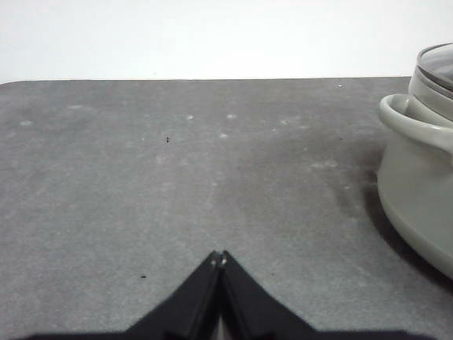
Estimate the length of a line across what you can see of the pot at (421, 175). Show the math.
True size ≈ 17.4 cm
Opposite edges: (421, 51), (421, 255)
Size in pixels = 255 - 51 = 204 px
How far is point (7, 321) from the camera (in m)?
0.247
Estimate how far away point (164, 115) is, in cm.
56.1
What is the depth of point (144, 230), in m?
0.328
